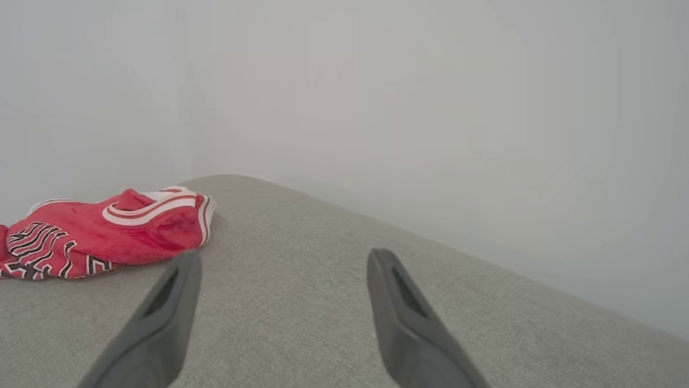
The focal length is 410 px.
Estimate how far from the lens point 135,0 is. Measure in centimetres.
In camera coordinates, point 135,0 has a depth of 77.0 centimetres.

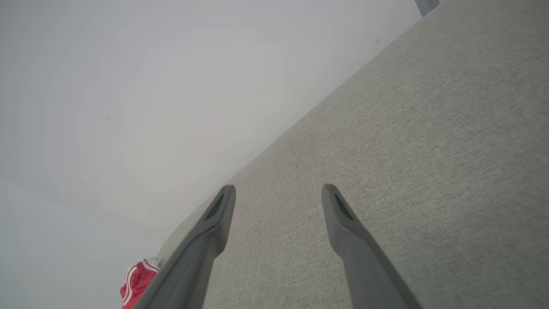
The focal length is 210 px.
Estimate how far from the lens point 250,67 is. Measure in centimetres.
In camera coordinates, point 250,67 has a depth of 54.0 centimetres.

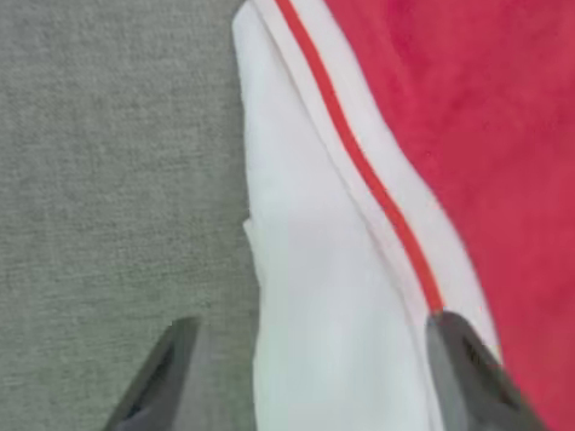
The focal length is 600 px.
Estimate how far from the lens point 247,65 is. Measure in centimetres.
In camera coordinates, point 247,65 has a depth of 15.2 centimetres.

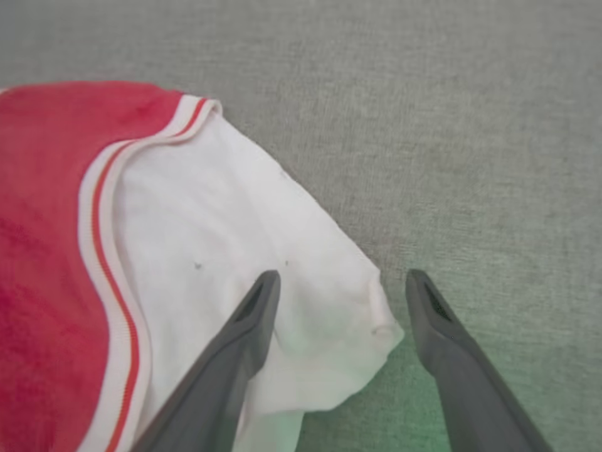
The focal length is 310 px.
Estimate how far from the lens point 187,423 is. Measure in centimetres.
In camera coordinates, point 187,423 has a depth of 6.0 centimetres.

